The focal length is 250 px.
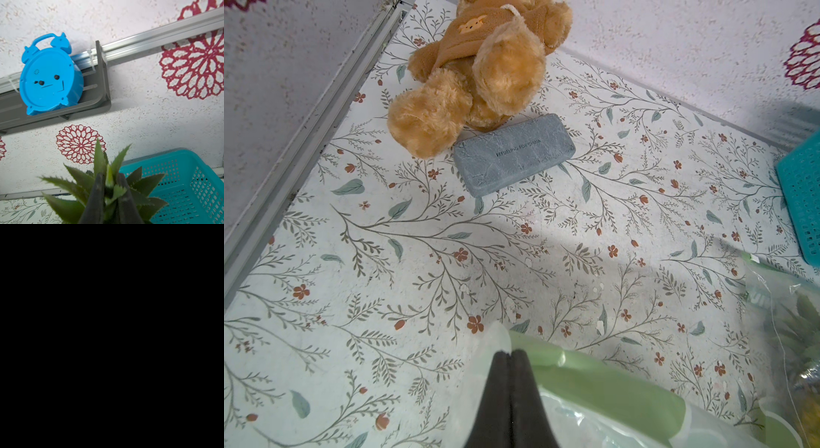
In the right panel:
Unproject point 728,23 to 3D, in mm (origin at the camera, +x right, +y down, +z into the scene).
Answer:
(331, -301, 406)

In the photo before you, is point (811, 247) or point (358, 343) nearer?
point (358, 343)

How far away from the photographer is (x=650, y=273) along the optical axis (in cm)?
35.8

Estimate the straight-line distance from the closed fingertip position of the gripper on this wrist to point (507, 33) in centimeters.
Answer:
21.8

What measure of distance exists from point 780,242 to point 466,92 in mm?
549

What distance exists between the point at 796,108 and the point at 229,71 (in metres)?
0.869

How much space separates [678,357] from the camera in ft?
1.084

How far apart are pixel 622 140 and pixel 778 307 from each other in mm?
327

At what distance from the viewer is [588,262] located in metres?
0.340

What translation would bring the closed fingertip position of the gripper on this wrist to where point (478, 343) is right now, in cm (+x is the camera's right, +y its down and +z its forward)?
(-4.6, 7.3, 18.0)

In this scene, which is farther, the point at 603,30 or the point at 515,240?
the point at 603,30

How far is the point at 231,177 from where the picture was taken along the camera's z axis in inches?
10.94

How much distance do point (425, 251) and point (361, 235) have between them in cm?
7.3

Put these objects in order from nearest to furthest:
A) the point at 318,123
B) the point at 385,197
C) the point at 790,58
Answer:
the point at 385,197, the point at 318,123, the point at 790,58

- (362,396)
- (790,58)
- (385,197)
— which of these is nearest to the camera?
(362,396)

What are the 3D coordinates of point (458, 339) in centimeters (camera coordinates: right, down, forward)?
(-7.0, 11.8, 27.1)

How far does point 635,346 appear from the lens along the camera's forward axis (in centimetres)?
32.1

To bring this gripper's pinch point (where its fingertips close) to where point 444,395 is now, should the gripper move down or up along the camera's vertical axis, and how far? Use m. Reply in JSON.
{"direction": "down", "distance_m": 0.113}

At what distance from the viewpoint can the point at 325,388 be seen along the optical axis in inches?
9.12

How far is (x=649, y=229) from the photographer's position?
381mm

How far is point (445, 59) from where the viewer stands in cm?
29.3

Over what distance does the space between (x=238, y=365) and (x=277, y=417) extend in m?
0.058

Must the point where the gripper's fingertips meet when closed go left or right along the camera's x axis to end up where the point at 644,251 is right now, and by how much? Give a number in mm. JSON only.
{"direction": "right", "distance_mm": 179}

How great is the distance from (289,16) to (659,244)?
55.3cm

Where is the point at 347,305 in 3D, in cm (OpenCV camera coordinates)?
(-18.3, 7.9, 25.7)

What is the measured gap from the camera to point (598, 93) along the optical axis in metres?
0.446

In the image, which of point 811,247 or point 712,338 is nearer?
point 712,338
